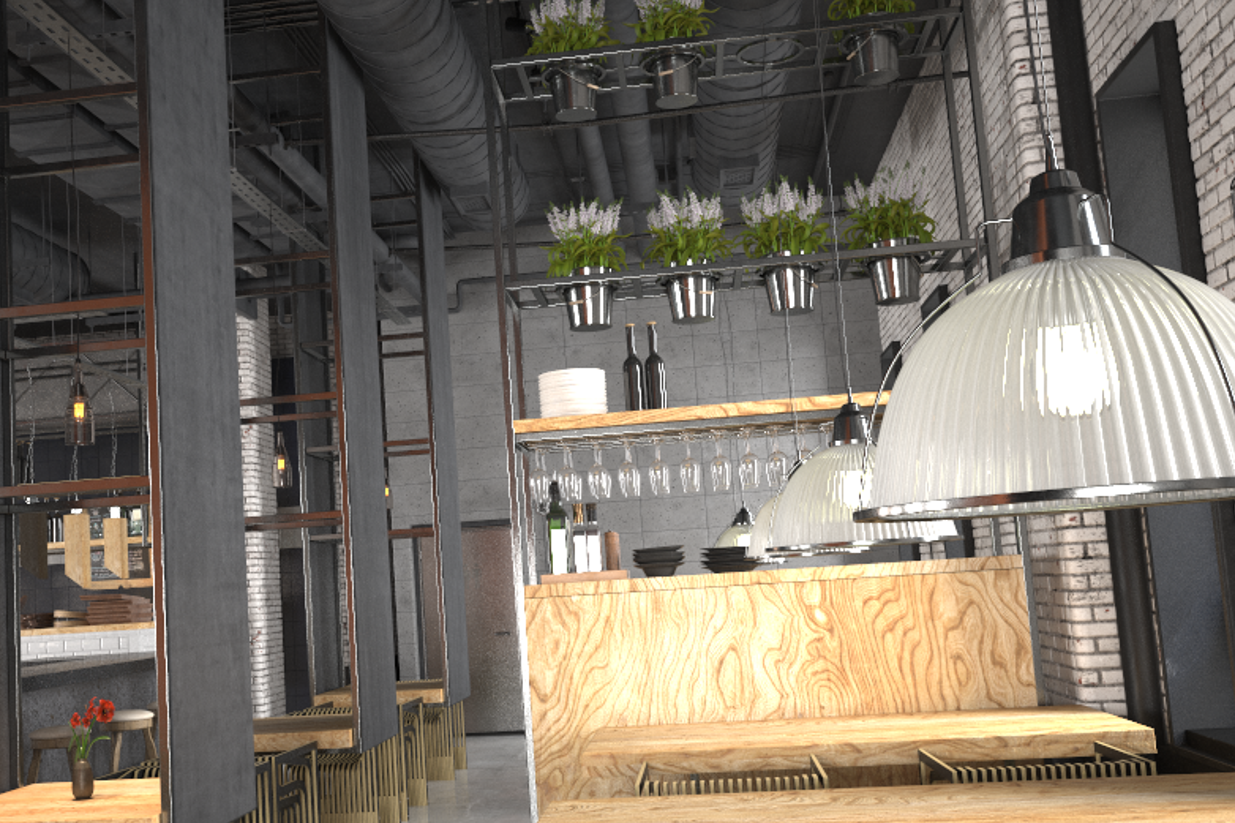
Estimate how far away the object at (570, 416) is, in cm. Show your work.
Endpoints: (540, 416), (608, 414)
Real span ~ 33.9 cm
Apparent span = sqrt((608 - 540)**2 + (416 - 414)**2) = 68 px
Focal length ~ 1400 px
Depth = focal length * real span / apparent span = 1400 * 33.9 / 68 = 697.9 cm
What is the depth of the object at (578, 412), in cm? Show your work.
Endpoints: (539, 413), (607, 409)
Real span ~ 33.7 cm
Apparent span = sqrt((607 - 539)**2 + (413 - 409)**2) = 68 px
Depth = focal length * real span / apparent span = 1400 * 33.7 / 68 = 693.8 cm
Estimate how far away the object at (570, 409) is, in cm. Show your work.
Endpoints: (541, 411), (607, 407)
Real span ~ 33.2 cm
Apparent span = sqrt((607 - 541)**2 + (411 - 407)**2) = 66 px
Depth = focal length * real span / apparent span = 1400 * 33.2 / 66 = 704.2 cm
